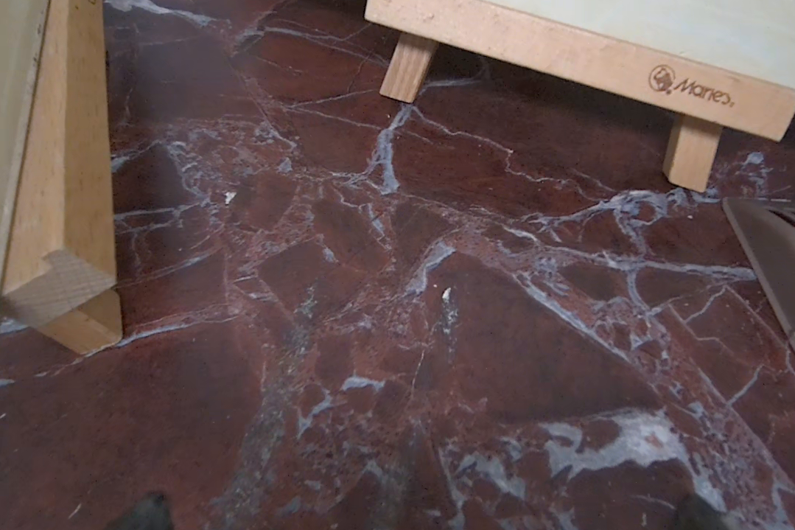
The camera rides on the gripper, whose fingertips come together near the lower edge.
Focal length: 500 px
[request] My fingers need to get to the wooden easel seen at (715, 98). Left or right, up or down, forward or back, by how much each?
1: right 129 mm, up 40 mm, forward 158 mm
2: left 129 mm, up 40 mm, forward 158 mm
3: right 129 mm, down 40 mm, forward 158 mm
4: left 129 mm, down 40 mm, forward 158 mm
[reply] 1
[request] Work out how the tool tip must move in its own frame to touch the leg seen at (396, 79).
1: left 13 mm, up 38 mm, forward 204 mm
2: left 13 mm, down 38 mm, forward 204 mm
[reply] 1
